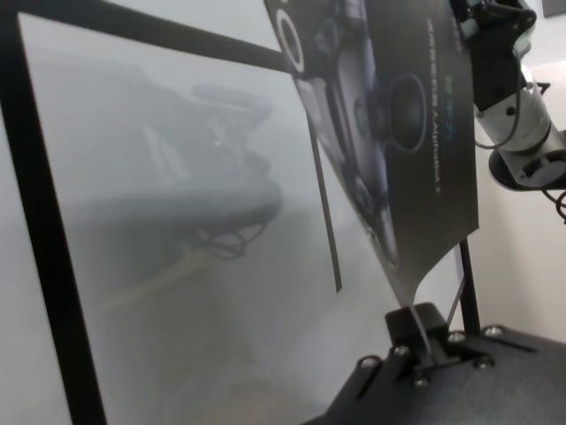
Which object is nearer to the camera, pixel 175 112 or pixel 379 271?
pixel 175 112

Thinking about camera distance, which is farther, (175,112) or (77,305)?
(175,112)

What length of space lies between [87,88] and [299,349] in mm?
246

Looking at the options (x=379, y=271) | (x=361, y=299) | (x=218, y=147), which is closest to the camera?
(x=218, y=147)

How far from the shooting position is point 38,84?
20.3 cm

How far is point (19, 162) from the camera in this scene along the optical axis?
0.627 feet

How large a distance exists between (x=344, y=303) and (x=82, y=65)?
1.109 ft

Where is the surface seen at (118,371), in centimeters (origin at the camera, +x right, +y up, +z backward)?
(-7.2, -6.2, -22.5)

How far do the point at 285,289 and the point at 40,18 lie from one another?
239 mm

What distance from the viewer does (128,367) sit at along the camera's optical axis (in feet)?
0.755

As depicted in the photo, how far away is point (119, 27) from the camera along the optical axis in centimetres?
24.9

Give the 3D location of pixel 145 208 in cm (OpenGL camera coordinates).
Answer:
(-6.8, 0.7, -25.3)

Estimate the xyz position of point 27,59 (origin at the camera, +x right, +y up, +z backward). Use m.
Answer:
(-0.097, 0.060, -0.200)

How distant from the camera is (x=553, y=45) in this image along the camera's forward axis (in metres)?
1.469

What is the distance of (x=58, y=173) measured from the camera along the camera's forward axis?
0.681 feet

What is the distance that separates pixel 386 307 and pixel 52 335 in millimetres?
483

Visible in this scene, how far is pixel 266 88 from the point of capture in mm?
394

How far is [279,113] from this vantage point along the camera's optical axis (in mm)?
412

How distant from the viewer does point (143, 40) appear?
265mm

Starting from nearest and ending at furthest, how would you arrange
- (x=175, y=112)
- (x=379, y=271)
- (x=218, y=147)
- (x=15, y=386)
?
(x=15, y=386), (x=175, y=112), (x=218, y=147), (x=379, y=271)

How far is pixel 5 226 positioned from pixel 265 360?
0.661 ft

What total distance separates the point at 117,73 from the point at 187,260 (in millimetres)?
98

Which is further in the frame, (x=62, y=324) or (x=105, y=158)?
(x=105, y=158)
